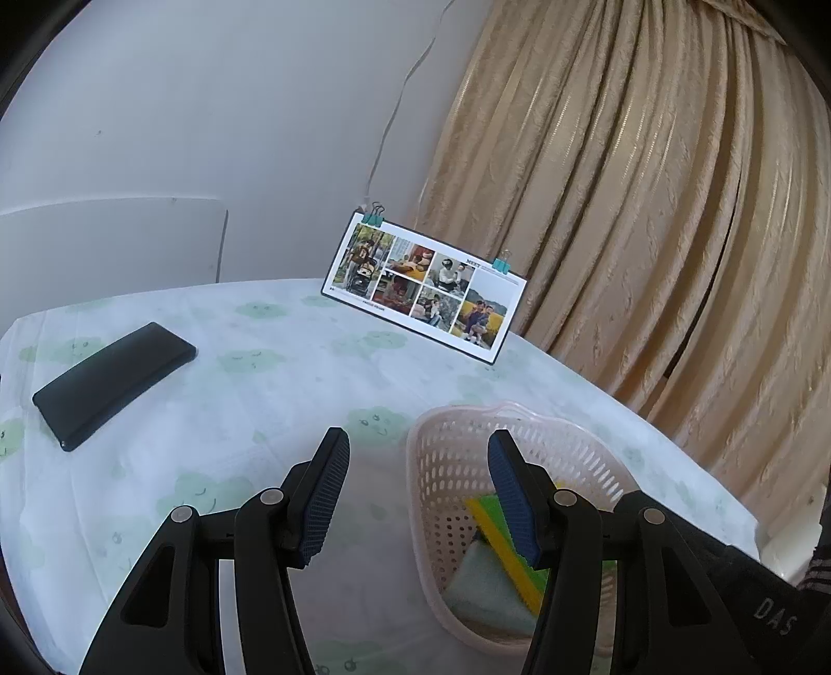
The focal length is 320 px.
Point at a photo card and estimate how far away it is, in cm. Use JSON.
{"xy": [424, 290], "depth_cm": 47.3}
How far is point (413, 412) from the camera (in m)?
0.312
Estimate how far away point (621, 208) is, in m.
0.695
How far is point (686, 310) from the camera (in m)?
0.632
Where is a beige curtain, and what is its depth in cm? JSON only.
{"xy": [648, 207], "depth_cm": 68.5}
